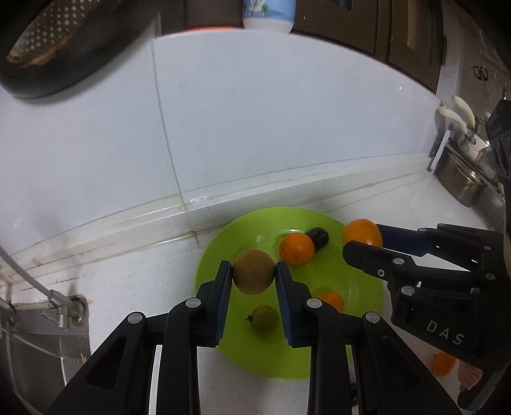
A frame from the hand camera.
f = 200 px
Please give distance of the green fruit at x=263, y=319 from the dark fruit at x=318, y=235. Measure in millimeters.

They're about 119 millimeters apart.

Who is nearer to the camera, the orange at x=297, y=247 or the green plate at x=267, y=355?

The green plate, by the look of it.

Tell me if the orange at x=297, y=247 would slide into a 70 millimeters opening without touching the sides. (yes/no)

Yes

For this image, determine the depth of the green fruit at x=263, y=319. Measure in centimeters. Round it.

16 centimeters.

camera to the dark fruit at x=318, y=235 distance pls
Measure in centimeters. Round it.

Roughly 23 centimeters.

